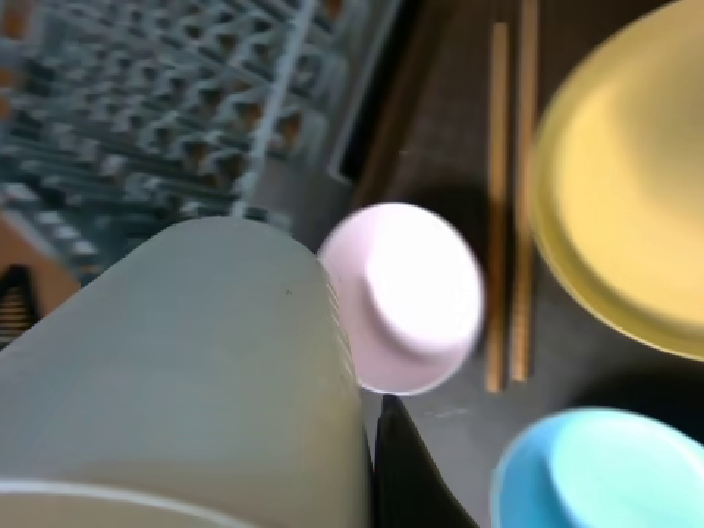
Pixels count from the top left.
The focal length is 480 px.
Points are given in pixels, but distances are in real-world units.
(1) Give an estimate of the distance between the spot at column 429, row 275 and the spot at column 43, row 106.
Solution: 0.549 meters
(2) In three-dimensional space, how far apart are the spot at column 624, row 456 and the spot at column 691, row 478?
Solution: 0.031 meters
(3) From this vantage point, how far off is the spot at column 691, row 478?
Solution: 0.245 meters
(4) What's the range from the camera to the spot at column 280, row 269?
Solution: 0.106 meters
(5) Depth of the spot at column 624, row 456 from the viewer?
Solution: 0.263 meters
